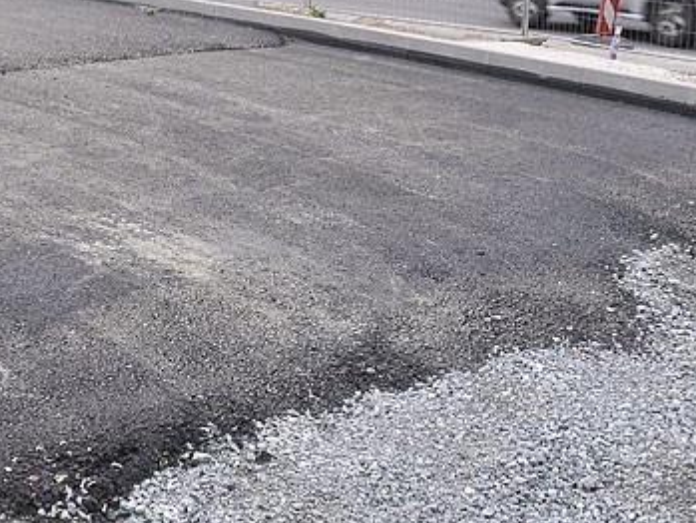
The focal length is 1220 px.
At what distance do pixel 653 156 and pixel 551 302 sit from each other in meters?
3.45

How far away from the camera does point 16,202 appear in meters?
7.80

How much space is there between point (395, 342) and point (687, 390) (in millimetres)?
1415

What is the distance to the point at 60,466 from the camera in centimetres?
470

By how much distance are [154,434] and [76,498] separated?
535 millimetres

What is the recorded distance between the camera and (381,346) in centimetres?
597

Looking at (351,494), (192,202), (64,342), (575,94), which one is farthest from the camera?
(575,94)

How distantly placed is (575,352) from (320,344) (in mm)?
1277

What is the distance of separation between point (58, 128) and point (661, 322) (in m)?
5.24

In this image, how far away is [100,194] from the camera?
26.4 feet

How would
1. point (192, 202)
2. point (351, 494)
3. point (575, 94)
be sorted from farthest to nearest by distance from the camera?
point (575, 94) > point (192, 202) > point (351, 494)

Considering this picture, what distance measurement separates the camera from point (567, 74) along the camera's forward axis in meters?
12.2

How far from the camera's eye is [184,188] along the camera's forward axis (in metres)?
8.28

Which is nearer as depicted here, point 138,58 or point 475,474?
point 475,474

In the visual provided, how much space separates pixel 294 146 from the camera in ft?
31.2

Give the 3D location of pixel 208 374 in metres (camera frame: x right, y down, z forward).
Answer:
(-0.63, 0.51, 5.53)

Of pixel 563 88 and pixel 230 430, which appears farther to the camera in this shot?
pixel 563 88

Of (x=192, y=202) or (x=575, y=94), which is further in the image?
(x=575, y=94)

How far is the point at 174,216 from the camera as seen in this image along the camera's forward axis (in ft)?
25.1

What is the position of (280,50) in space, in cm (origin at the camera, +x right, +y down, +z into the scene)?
(-74, -229, 1365)

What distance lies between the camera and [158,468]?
15.7 feet

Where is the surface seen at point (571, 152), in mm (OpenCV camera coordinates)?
(1744, -841, 9669)

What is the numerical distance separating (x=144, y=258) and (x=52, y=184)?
1.67 metres
